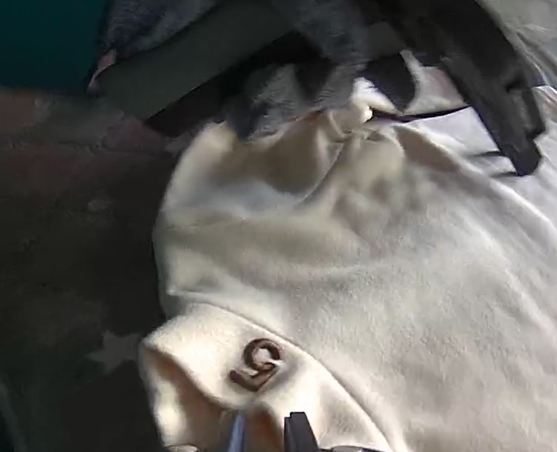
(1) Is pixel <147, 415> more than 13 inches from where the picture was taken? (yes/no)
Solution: No.
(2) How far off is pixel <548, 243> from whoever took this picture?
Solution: About 10.1 inches.
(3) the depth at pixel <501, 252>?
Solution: About 9.8 inches.
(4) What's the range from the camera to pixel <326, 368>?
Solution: About 7.7 inches.
